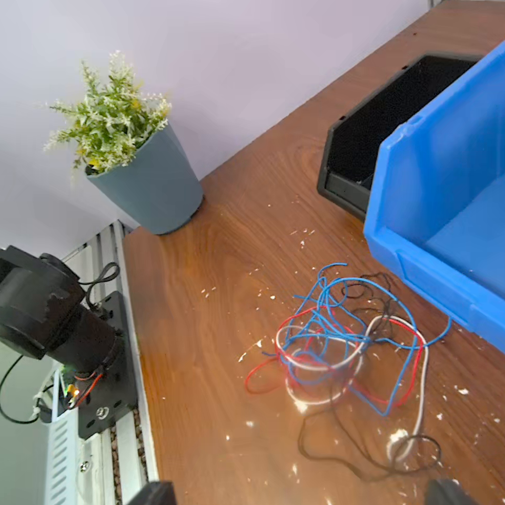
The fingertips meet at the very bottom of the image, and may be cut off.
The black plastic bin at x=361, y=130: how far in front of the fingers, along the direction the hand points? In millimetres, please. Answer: I'd say 382 millimeters.
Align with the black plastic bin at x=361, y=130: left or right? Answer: Looks like right.
